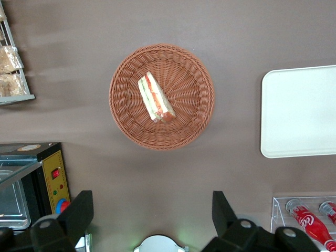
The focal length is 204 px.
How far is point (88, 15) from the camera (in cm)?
57.3
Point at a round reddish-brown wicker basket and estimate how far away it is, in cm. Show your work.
Location: (120, 100)
Edge pixels: (124, 59), (199, 134)
Size in pixels = √((199 - 124)² + (134 - 59)²) = 106 px
True size ≈ 28.9 cm
Depth = focal length · true size / size in pixels = 204 · 28.9 / 106 = 55.6 cm
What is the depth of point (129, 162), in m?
0.67
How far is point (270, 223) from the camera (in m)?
0.70
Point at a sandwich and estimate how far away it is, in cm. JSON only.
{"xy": [155, 99], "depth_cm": 51.6}
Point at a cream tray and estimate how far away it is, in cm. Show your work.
Location: (299, 110)
Edge pixels: (298, 68), (298, 156)
Size in pixels = 156 - 68 = 88 px
True size ≈ 26.6 cm
Depth = focal length · true size / size in pixels = 204 · 26.6 / 88 = 61.7 cm
